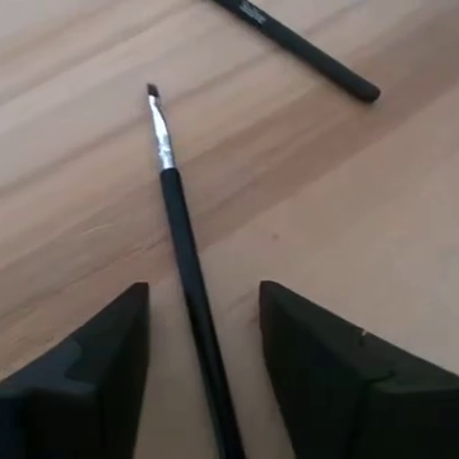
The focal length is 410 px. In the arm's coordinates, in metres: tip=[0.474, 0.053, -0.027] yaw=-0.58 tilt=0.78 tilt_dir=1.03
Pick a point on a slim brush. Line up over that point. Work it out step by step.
Slim brush: at (179, 230)
Going straight down, the gripper lands at: (207, 305)
Gap right in the image: about -0.007 m
Gap up in the image: about 0.009 m
Image right, in the arm's axes = (cos(yaw), sin(yaw)) = (cos(-0.58), sin(-0.58)) = (0.836, -0.548)
Image up, in the arm's axes = (-sin(yaw), cos(yaw)) = (0.548, 0.836)
Move = gap right * image right + gap up * image up = -0.007 * (0.836, -0.548) + 0.009 * (0.548, 0.836) = (-0.001, 0.011) m
Goal = tip + move = (0.474, 0.053) + (-0.001, 0.011) = (0.473, 0.064) m
Distance to move = sqrt((-0.001)^2 + 0.011^2) = 0.011 m
Lined up to begin with (within 0.02 m)? 0.011 < 0.02, so yes
